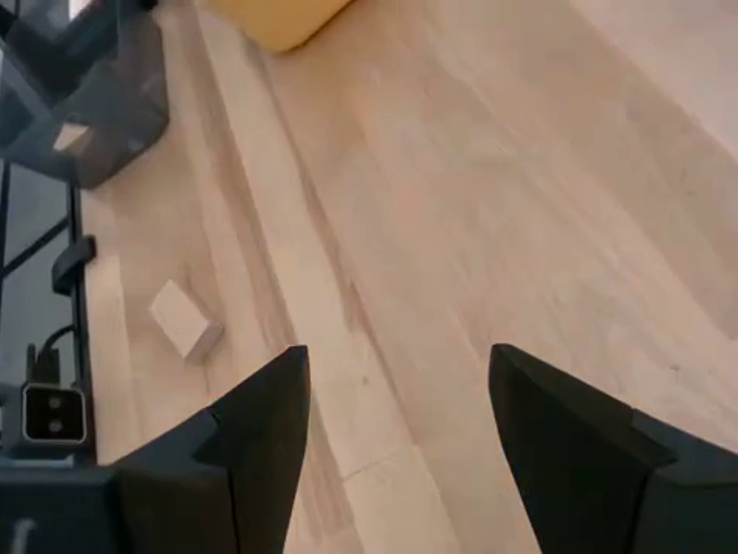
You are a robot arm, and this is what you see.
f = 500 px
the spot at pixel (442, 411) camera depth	0.244 m.
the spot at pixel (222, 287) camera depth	0.343 m.
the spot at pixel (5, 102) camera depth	0.450 m.
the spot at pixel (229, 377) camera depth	0.314 m.
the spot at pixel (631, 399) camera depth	0.209 m.
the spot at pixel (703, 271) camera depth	0.213 m.
